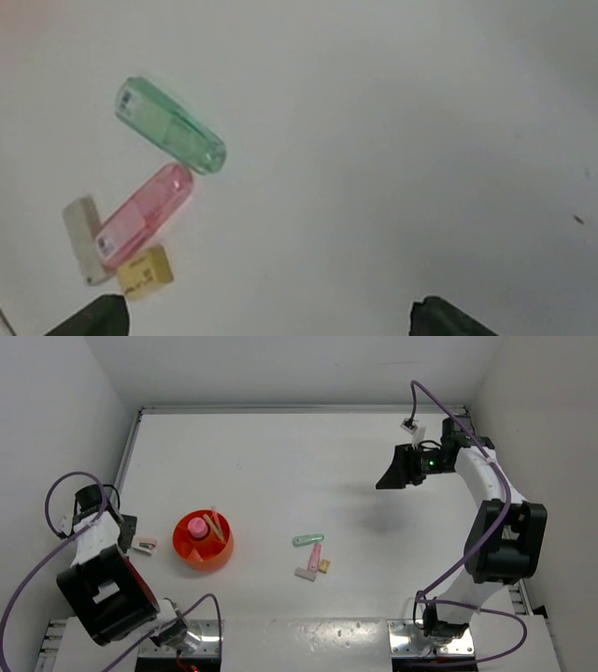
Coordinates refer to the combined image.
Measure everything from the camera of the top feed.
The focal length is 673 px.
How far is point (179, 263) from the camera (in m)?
0.386
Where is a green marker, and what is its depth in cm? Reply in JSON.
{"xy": [174, 125], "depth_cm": 37.2}
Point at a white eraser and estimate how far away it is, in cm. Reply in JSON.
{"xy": [84, 239], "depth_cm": 42.3}
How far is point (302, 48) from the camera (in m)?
0.333
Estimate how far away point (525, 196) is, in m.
0.271
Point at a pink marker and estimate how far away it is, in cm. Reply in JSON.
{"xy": [143, 217], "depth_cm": 38.9}
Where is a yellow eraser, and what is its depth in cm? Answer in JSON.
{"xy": [145, 268], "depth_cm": 38.8}
